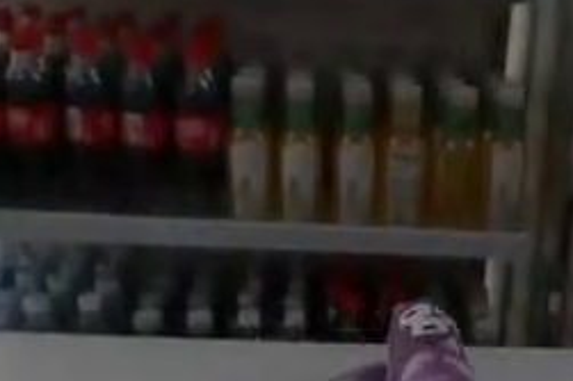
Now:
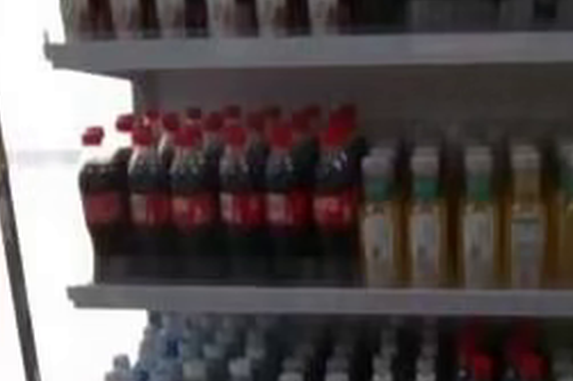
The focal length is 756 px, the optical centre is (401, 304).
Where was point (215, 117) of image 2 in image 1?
[58, 18]
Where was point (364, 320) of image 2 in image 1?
[229, 253]
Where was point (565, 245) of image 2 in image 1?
[442, 184]
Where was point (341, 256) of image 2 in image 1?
[205, 185]
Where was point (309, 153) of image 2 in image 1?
[171, 69]
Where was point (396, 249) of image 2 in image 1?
[266, 180]
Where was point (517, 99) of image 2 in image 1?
[393, 25]
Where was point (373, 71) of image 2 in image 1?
out of view
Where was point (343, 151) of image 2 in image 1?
[209, 69]
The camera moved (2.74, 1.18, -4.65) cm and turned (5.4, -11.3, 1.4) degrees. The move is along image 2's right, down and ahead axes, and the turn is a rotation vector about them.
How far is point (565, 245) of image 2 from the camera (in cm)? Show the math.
Match in image 1: (442, 184)
Lens distortion: small
Corrected for the turn = (442, 184) rotated by (-5.4, 11.3, -1.4) degrees = (592, 251)
Disparity in x = 592 - 565 = 27 px
Pixels from centre = 592 - 401 = 191 px
Depth = (focal length * move right - pixels from centre * move ahead) / disparity = (756 * 2.74 - 191 * (-4.65)) / 27 = (2071.44 - (-888.15)) / 27 = 2959.59 / 27 = 109.6 cm
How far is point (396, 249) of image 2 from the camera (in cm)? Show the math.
Match in image 1: (266, 180)
Lens distortion: small
Corrected for the turn = (266, 180) rotated by (-5.4, 11.3, -1.4) degrees = (415, 255)
Disparity in x = 415 - 396 = 19 px
Pixels from centre = 415 - 401 = 14 px
Depth = (focal length * move right - pixels from centre * move ahead) / disparity = (756 * 2.74 - 14 * (-4.65)) / 19 = (2071.44 - (-65.1)) / 19 = 2136.54 / 19 = 112.4 cm
